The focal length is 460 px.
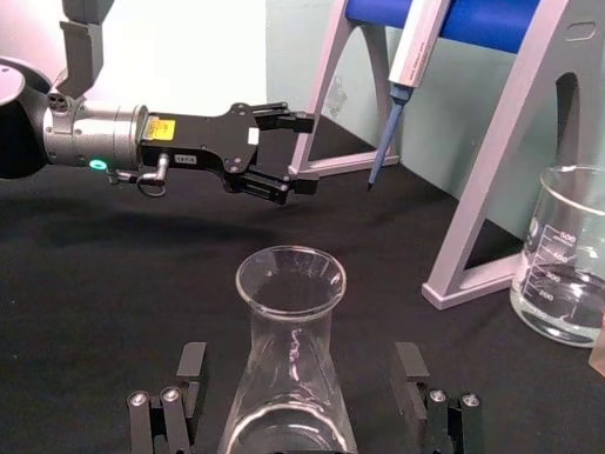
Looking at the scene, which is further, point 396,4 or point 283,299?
point 396,4

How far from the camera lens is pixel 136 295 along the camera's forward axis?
398mm

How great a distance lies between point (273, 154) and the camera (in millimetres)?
693

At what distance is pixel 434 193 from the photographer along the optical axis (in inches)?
23.29

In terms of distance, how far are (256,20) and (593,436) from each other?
96.8 centimetres

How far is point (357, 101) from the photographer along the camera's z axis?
0.76m

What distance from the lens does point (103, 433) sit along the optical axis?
28.6 cm

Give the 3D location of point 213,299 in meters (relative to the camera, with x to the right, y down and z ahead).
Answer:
(-0.077, 0.062, 0.399)

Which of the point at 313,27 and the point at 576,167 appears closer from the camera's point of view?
the point at 576,167

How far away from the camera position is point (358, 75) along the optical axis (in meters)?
0.74

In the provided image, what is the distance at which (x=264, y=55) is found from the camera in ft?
3.48

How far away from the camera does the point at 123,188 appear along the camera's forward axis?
0.57m

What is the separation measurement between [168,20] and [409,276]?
2.616ft

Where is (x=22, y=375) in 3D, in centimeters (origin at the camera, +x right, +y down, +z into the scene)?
(-19.8, 10.5, 31.9)

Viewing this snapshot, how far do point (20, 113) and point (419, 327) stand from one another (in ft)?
1.18

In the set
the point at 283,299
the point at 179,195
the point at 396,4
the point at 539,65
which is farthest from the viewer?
the point at 179,195

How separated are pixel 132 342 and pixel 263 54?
0.86 m

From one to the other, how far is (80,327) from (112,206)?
206mm

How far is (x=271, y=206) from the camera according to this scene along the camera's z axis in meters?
0.55

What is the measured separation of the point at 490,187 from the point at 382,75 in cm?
29.8

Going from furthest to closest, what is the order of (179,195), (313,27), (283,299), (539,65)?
(313,27)
(179,195)
(539,65)
(283,299)

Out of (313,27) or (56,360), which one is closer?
(56,360)

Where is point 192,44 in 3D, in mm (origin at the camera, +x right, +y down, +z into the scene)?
(-242, -401, 987)
